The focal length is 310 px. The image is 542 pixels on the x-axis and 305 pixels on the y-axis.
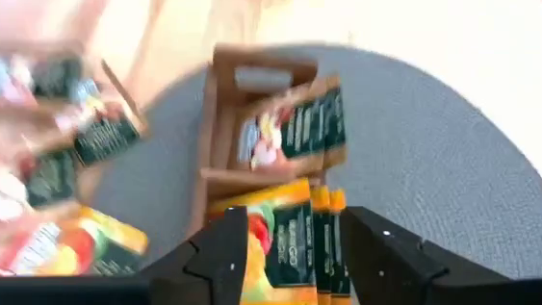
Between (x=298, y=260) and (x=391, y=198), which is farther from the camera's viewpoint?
(x=391, y=198)

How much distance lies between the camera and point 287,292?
0.158 metres

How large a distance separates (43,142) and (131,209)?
8.1 centimetres

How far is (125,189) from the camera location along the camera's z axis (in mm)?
212

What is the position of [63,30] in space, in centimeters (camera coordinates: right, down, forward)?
(-17.9, -10.5, 26.4)

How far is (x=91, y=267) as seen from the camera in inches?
7.27

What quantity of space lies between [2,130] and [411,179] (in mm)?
310

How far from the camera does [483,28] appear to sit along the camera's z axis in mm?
363

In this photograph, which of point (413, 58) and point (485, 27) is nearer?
point (413, 58)

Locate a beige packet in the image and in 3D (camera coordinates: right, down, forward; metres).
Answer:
(291,129), at (0.012, -0.014, 0.196)

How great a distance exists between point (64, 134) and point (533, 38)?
0.494m

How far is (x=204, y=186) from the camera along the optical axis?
0.173 m

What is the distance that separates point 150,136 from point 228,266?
182mm

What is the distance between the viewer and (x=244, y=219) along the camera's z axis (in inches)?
3.60

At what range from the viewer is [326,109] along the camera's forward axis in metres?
0.190

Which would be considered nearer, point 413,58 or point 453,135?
point 453,135

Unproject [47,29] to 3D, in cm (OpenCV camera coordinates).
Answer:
(-19.1, -10.5, 26.2)

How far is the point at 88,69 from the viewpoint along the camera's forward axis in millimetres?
250
